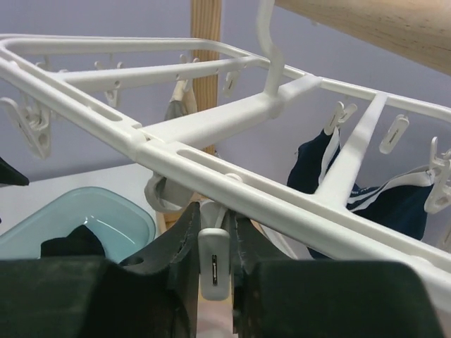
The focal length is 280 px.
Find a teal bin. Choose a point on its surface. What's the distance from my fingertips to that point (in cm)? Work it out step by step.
Where the fingertips would meet: at (217, 207), depth ≈ 14.9 cm
Teal bin: at (124, 228), depth ≈ 67.5 cm
Forward = object depth − fingertip depth = 67.5 − 14.9 = 52.6 cm
Right of the fingertips ≈ -24.4 cm
Down from the fingertips ≈ 12.1 cm
Distance = √(forward² + right² + down²) = √(52.6² + (-24.4)² + 12.1²) = 59.2 cm
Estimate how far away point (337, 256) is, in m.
0.110
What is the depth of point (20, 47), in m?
0.223
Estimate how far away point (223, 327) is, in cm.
53.4
